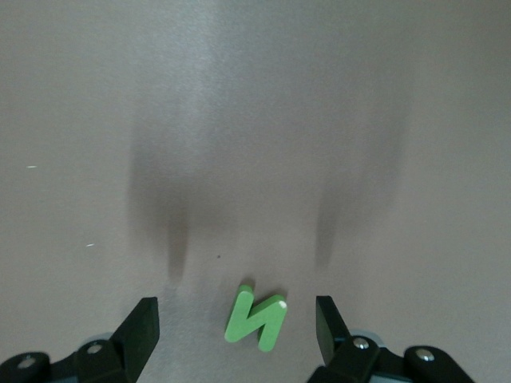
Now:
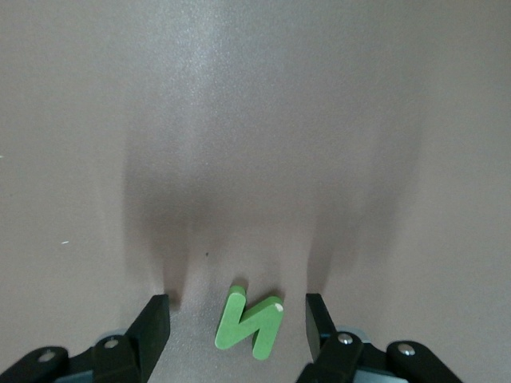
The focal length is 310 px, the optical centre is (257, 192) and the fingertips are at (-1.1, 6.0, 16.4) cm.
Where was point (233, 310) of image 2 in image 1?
[242, 307]
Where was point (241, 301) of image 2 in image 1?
[249, 299]
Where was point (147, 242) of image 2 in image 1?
[152, 243]
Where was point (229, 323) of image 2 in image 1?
[238, 319]
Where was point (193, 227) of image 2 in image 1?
[200, 229]
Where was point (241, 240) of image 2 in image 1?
[248, 243]
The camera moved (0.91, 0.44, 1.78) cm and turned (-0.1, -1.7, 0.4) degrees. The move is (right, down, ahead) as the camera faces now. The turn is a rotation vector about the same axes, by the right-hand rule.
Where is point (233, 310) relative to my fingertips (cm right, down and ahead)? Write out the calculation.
Same point in image 1: (242, 307)
Lens distortion: small
With the camera's turn undone = (242, 307) rotated by (0.1, 1.7, -0.4) degrees = (252, 306)
Shift in x = 252 - 233 = 19 px
Pixels from centre = 252 - 257 = -5 px
Depth = (focal length * move right - pixels from centre * move ahead) / shift = (310 * 0.91 - (-5) * 1.78) / 19 = (282.1 - (-8.9)) / 19 = 291 / 19 = 15.3 cm
Right of the camera = (x - centre x) * depth / focal length = (233 - 257) * 15.3 / 310 = -1.2 cm
Down from the camera = (y - centre y) * depth / focal length = (310 - 192) * 15.3 / 310 = 5.8 cm
From the fingertips = (right, down, depth) - fingertips = (-1.2, 5.8, 15.3) - (-1.1, 6.0, 16.4) = (-0.1, -0.2, -1.1) cm
Would closing now pinch that exact spot? yes
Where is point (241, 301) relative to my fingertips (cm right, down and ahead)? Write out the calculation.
Same point in image 1: (249, 299)
Lens distortion: small
With the camera's turn undone = (249, 299) rotated by (0.1, 1.7, -0.4) degrees = (259, 298)
Shift in x = 259 - 241 = 18 px
Pixels from centre = 259 - 257 = 2 px
Depth = (focal length * move right - pixels from centre * move ahead) / shift = (310 * 0.91 - 2 * 1.78) / 18 = (282.1 - 3.56) / 18 = 278.54 / 18 = 15.5 cm
Right of the camera = (x - centre x) * depth / focal length = (241 - 257) * 15.5 / 310 = -0.8 cm
Down from the camera = (y - centre y) * depth / focal length = (301 - 192) * 15.5 / 310 = 5.5 cm
From the fingertips = (right, down, depth) - fingertips = (-0.8, 5.5, 15.5) - (-1.1, 6.0, 16.4) = (0.3, -0.5, -0.9) cm
Would closing now pinch that exact spot? yes
